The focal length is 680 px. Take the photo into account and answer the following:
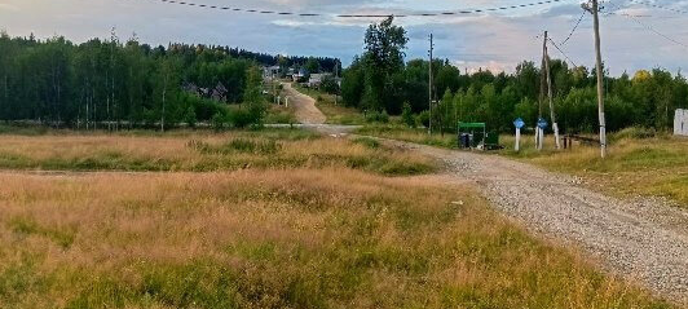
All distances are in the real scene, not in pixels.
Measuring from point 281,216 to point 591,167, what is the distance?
1696cm

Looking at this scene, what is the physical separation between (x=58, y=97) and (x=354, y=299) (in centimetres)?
5729

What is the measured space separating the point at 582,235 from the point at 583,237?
0.47 feet

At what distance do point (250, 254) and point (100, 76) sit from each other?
5408cm

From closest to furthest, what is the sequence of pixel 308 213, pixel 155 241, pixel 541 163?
pixel 155 241, pixel 308 213, pixel 541 163

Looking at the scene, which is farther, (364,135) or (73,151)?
(364,135)

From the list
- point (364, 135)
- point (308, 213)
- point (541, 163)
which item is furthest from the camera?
point (364, 135)

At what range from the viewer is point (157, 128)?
60202 millimetres

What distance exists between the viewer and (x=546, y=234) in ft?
43.5

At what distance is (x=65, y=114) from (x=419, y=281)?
57623 mm

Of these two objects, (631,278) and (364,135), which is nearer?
(631,278)

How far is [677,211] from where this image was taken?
16621mm

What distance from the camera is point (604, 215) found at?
1602 centimetres

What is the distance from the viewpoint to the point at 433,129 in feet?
189

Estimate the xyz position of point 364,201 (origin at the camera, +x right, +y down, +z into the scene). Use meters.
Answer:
(0.46, 1.07, 15.74)

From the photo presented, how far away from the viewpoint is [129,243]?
415 inches

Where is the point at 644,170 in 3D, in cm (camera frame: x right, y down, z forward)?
(1077, 56, 2458)

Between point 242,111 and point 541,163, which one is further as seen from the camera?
point 242,111

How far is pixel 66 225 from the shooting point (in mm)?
12094

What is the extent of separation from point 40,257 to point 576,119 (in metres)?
57.4

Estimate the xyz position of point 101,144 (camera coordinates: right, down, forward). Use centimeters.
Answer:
(-1191, -51, 3358)

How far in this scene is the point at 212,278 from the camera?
8531 millimetres

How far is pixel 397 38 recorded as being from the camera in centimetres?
7098
